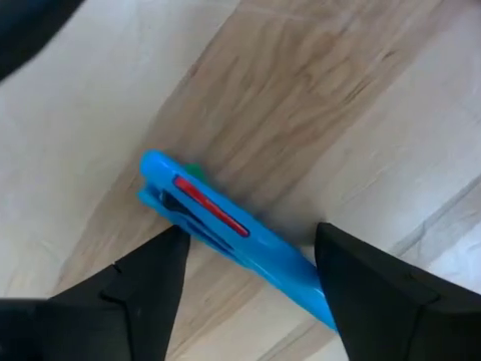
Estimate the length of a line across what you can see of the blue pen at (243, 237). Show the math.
True size ~ 1.5 cm
Endpoints: (229, 258), (256, 220)
Size in the image = sqrt((256 - 229)**2 + (258 - 220)**2) = 47 px
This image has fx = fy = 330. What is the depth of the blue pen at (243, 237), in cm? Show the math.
Distance from the camera = focal length * true size / size in the image = 330 * 1.5 / 47 = 10.5 cm
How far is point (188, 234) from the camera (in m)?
0.103
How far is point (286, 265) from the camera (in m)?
0.100
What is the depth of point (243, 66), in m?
0.083
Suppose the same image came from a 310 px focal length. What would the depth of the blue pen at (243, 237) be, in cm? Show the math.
Distance from the camera = focal length * true size / size in the image = 310 * 1.5 / 47 = 9.9 cm
